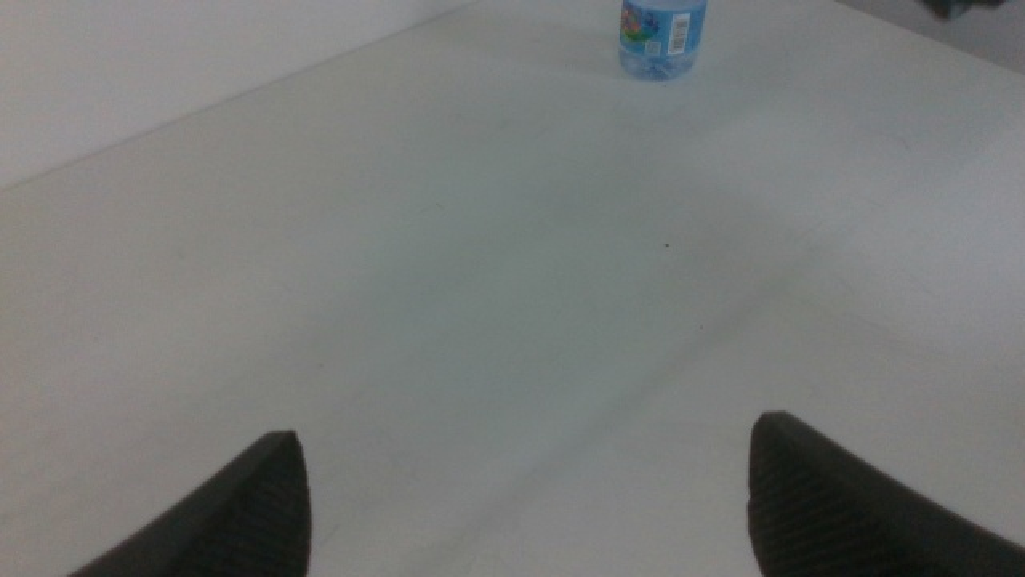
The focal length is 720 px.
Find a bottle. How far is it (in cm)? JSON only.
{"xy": [667, 56], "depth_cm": 57.1}
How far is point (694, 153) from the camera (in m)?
0.538
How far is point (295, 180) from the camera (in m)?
0.545
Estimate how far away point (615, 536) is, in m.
0.340
